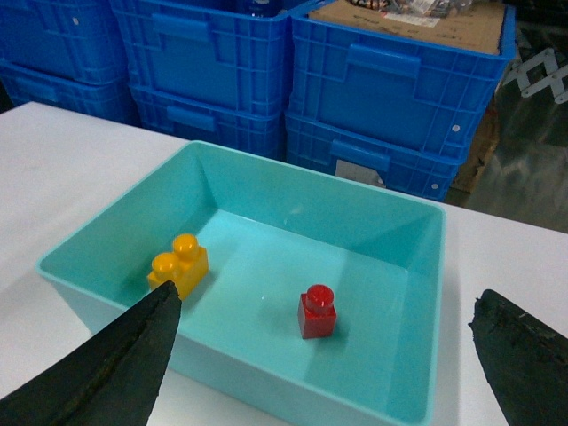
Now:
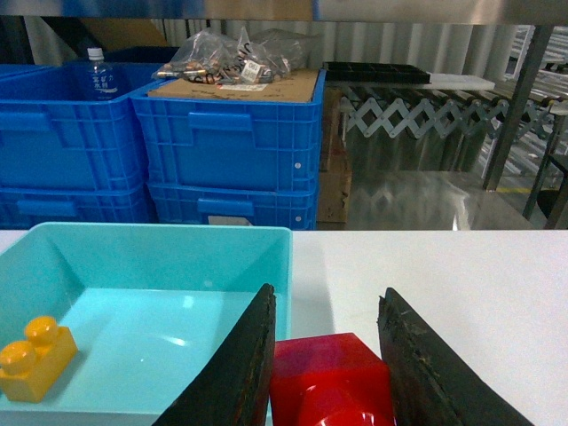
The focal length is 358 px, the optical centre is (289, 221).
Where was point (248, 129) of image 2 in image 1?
[413, 75]
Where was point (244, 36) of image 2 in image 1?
out of view
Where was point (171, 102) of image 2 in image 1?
[334, 29]
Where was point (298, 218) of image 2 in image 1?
[435, 186]
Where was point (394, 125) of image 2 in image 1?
[566, 88]
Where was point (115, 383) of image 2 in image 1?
[238, 313]
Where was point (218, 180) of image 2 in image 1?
[359, 125]
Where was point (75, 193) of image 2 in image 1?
[217, 109]
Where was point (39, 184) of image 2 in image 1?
[187, 93]
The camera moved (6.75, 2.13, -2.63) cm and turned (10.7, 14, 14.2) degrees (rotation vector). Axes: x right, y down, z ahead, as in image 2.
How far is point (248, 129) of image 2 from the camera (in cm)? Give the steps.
In image 1: (413, 75)
Lens distortion: small
Corrected for the turn = (413, 75) rotated by (-10.7, -14, -14.2) degrees = (290, 139)
Disparity in x = 290 − 248 = 42 px
Pixels from centre = 290 − 289 = 1 px
Depth = (focal length × move right − pixels from centre × move ahead) ÷ disparity = (358 × 6.75 − 1 × (-2.63)) ÷ 42 = (2416.5 − (-2.63)) ÷ 42 = 2419.13 ÷ 42 = 57.6 cm
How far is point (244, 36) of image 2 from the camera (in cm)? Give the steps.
In image 1: out of view, so can't triangulate
Estimated depth ≈ 77.2 cm
